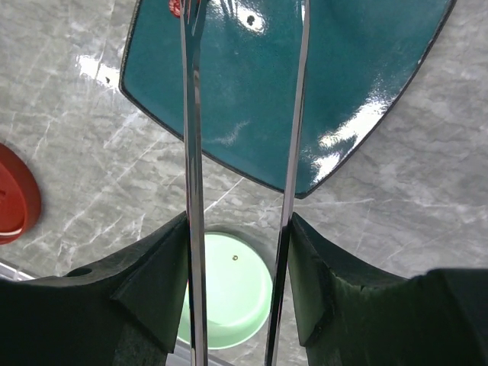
fingertip-to-dark teal plate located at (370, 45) lateral offset (millimetres; count right as positive) = +84
fingers to the dark teal plate forward along the gripper's pointing direction (millimetres) = 115
